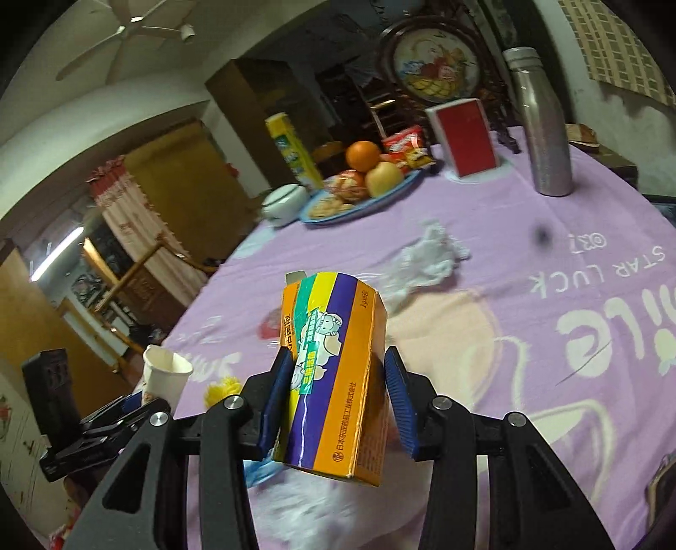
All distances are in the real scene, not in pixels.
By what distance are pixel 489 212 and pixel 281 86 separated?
10.146 feet

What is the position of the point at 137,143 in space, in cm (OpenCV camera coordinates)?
(-170.6, -122.6, 143.9)

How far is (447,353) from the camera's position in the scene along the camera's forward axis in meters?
0.20

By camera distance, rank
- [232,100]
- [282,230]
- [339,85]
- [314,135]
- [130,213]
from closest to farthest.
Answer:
[282,230] → [130,213] → [232,100] → [314,135] → [339,85]

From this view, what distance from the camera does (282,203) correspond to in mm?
658

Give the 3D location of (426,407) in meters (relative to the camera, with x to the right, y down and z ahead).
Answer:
(0.029, 0.039, 0.076)

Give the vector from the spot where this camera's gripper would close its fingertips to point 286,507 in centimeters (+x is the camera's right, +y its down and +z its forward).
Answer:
(-3.8, 11.7, 0.2)

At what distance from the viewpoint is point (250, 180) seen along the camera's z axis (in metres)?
2.49

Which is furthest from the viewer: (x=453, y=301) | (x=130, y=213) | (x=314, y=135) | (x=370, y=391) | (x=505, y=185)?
(x=314, y=135)

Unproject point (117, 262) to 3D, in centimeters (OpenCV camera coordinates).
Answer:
(-339.7, -39.6, 289.1)

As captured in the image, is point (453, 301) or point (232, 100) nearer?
point (453, 301)

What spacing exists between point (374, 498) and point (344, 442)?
0.290 feet

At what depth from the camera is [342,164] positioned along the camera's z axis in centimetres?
216.9

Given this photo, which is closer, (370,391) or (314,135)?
(370,391)

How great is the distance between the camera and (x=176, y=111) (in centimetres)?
154.9

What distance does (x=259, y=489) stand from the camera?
0.15m

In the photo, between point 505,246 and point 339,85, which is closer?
point 505,246

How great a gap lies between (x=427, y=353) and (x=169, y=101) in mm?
2576

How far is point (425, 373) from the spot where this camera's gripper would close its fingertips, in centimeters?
10.1

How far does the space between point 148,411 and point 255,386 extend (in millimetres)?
151

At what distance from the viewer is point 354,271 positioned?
1.173ft

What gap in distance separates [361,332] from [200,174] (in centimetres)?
260.6

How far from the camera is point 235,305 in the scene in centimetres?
47.0

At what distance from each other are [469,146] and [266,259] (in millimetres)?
487

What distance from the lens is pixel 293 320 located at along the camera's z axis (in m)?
0.12

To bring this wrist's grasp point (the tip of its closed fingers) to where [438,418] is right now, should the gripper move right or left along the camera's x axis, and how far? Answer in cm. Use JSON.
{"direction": "right", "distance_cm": 3.0}

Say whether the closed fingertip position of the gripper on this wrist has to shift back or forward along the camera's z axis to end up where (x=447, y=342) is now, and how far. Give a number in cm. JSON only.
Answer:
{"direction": "forward", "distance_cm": 7.8}
